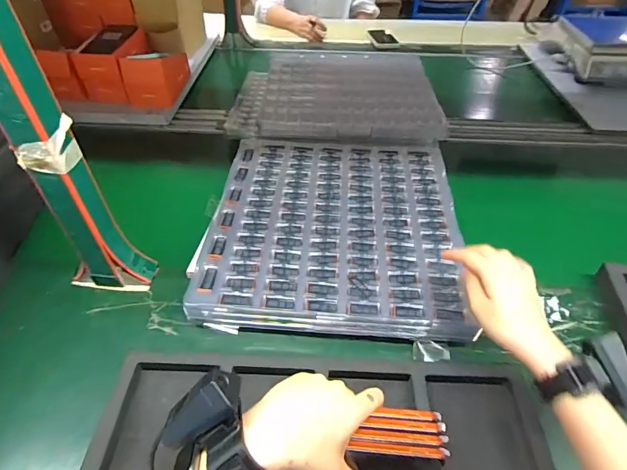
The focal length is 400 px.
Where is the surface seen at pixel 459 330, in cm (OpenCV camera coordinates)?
(19.3, 12.6, 52.3)

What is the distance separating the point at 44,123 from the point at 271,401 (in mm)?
364

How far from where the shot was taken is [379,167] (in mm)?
739

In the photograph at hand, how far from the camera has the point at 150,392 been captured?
0.489 m

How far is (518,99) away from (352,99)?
68.0 cm

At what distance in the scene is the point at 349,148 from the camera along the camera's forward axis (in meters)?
0.784

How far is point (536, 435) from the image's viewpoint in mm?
436

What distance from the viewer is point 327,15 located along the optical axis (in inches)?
62.24

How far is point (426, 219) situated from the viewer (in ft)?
2.115

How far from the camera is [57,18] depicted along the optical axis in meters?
1.059

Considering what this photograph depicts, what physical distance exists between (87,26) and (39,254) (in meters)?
0.781

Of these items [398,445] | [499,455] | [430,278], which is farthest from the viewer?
[430,278]

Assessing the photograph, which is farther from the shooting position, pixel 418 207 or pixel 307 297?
pixel 418 207

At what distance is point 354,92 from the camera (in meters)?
0.926

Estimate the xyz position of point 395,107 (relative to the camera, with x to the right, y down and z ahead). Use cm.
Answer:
(18.1, -28.1, 87.5)

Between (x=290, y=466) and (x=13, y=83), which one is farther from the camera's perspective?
(x=13, y=83)

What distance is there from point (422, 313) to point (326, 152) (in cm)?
38.2

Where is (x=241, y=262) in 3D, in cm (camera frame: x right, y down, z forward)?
(-10.3, 3.9, 57.3)

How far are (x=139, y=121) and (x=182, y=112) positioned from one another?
11.3cm

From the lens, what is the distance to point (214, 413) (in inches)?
12.13

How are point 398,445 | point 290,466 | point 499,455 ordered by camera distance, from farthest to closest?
1. point 499,455
2. point 398,445
3. point 290,466

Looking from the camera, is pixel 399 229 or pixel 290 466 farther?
pixel 399 229

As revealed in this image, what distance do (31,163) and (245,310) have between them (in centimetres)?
29.7
